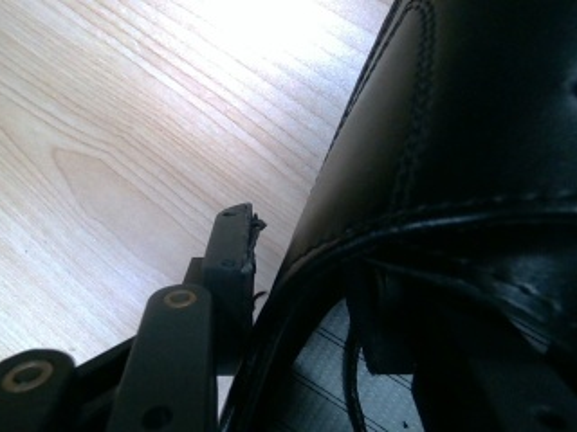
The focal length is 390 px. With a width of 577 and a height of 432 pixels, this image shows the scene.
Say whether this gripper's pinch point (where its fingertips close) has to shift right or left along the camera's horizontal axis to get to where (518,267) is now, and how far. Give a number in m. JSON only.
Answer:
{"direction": "right", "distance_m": 0.034}

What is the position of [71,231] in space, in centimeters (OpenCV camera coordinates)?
(-9.3, 0.7, 16.2)

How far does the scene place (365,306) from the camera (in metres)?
0.081

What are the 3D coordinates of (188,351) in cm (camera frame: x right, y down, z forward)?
(-1.6, 2.1, 6.0)

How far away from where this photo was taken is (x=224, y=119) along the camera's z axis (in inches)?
6.00

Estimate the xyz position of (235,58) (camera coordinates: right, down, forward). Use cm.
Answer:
(-2.1, -6.2, 15.2)

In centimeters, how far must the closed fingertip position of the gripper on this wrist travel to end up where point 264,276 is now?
4.3

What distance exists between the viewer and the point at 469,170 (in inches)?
2.23

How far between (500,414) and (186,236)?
12.5cm

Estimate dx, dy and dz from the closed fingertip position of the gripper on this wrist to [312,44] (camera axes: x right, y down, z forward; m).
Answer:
(0.007, -0.071, 0.035)

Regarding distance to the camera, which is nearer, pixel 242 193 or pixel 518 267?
pixel 518 267

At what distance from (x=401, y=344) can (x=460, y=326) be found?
1.7 centimetres

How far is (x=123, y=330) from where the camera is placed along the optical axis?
15.9cm

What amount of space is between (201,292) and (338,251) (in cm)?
2.9

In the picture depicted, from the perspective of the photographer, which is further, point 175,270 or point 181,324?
point 175,270

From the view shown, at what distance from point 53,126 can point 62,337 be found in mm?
91

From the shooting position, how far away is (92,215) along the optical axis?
16.1 centimetres

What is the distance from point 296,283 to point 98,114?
0.134 metres

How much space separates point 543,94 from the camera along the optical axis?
55 mm

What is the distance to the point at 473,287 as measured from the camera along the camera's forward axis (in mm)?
66

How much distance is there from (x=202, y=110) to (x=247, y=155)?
26mm

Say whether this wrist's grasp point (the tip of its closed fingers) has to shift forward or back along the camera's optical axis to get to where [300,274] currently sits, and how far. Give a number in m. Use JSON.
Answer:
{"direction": "back", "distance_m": 0.045}

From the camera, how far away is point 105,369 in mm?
67

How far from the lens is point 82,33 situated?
0.527 feet

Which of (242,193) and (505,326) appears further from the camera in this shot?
(242,193)
